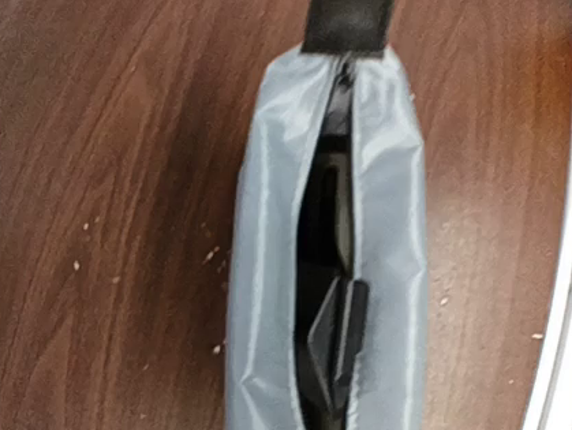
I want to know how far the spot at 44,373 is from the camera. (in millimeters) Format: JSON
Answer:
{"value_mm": 220}
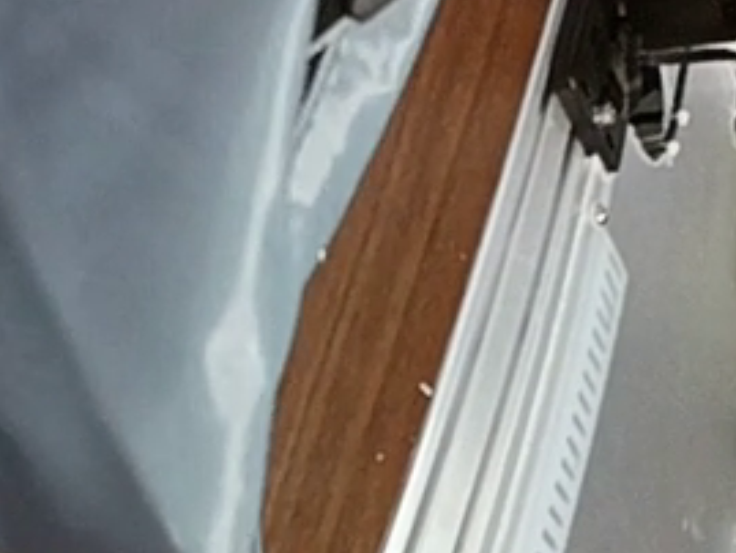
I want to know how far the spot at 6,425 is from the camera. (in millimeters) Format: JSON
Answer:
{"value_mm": 84}
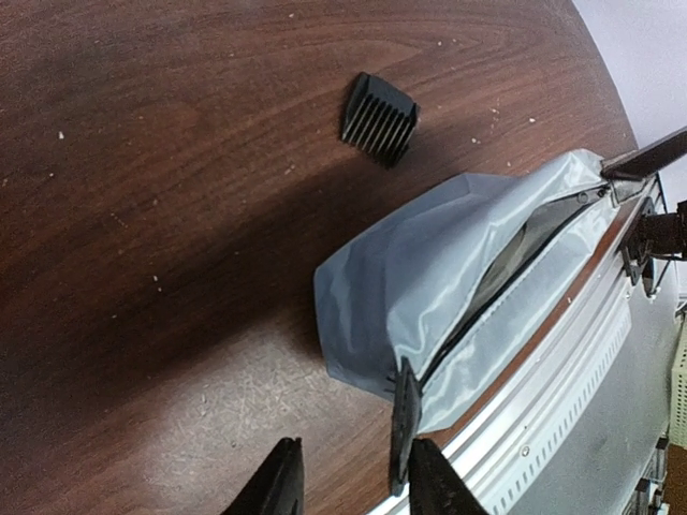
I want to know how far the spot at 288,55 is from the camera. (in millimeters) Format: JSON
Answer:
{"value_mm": 197}
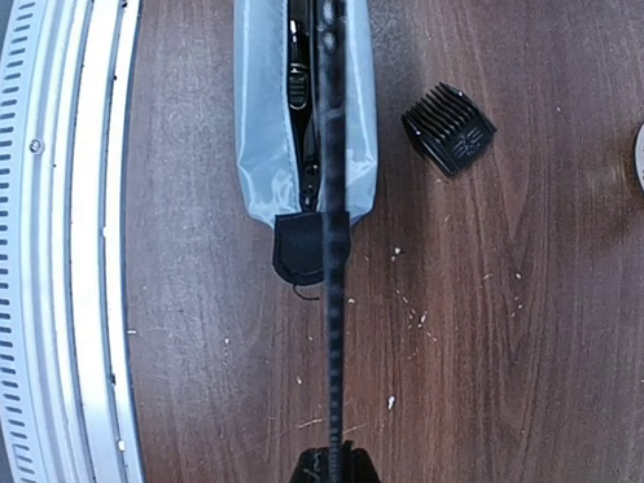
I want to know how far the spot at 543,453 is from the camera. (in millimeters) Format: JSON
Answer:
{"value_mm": 288}
